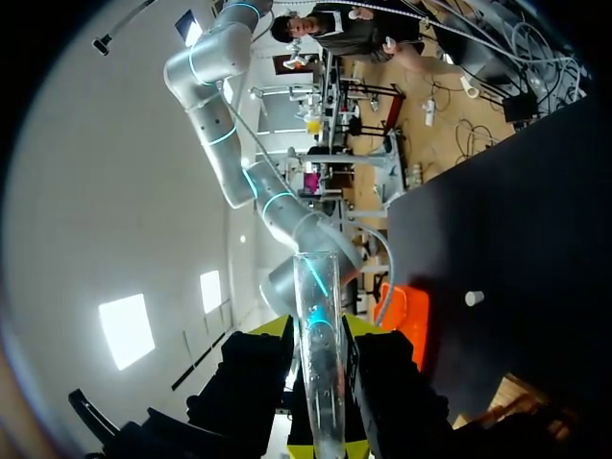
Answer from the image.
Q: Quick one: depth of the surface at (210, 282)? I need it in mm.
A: It's about 2912 mm away.
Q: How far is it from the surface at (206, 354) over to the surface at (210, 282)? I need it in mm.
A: The distance is about 1152 mm.
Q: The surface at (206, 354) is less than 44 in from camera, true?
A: No.
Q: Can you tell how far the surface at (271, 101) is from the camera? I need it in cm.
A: 548.4 cm, roughly.
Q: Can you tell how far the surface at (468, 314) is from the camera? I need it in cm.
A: I'd say 23.3 cm.
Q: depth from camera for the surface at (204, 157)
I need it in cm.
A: Close to 281.2 cm.
